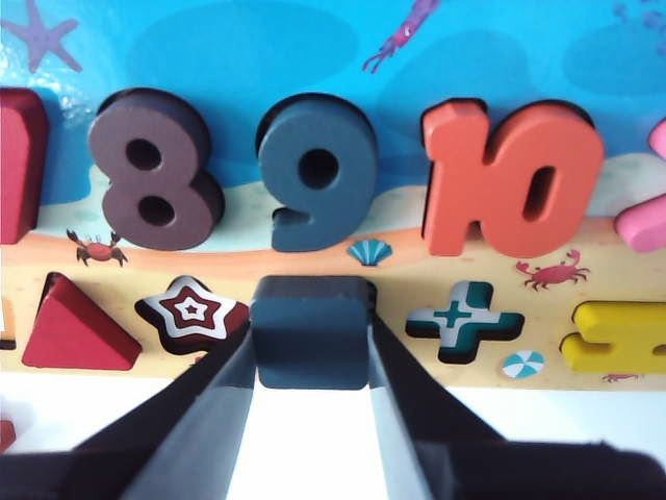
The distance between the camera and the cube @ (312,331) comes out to 126 mm.
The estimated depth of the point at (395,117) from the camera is 108 mm.
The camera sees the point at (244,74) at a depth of 103 mm.
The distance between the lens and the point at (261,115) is 108 mm.
